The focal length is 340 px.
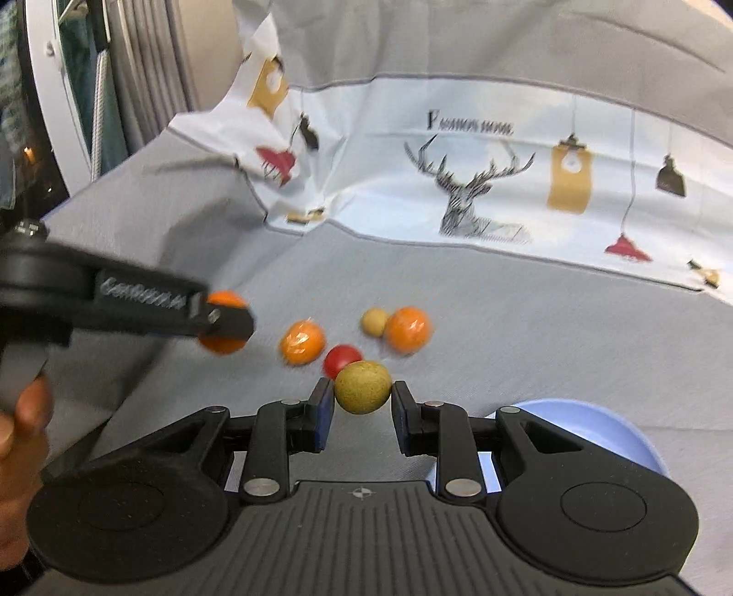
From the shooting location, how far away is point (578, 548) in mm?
36

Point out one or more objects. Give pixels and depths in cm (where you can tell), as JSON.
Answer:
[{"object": "pale blue plate", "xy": [609, 427], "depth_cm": 19.9}, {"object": "small yellow-green fruit", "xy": [362, 388], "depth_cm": 13.7}, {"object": "red tomato", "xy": [341, 359]}, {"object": "small yellow fruit", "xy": [375, 321], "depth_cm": 30.7}]

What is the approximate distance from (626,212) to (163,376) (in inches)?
24.11

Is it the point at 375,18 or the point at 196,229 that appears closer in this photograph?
the point at 196,229

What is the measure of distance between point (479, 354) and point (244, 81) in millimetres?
470

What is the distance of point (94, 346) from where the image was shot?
229 millimetres

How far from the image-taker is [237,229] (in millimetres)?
410

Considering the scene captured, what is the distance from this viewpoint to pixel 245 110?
0.413 meters

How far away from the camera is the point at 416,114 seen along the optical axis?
438 millimetres

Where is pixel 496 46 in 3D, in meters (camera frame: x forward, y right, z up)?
(0.347, 0.184, 0.363)

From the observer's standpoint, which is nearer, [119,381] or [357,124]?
[119,381]

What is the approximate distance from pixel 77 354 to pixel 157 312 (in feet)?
0.705

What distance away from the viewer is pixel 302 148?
472mm

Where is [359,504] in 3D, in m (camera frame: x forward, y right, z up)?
(0.052, -0.001, -0.034)

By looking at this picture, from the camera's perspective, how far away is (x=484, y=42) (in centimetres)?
34.9

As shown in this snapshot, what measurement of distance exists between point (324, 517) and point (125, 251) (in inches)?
12.19

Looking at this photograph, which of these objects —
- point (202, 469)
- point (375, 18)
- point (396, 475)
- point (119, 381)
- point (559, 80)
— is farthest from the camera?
point (375, 18)

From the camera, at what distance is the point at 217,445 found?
2.99 inches
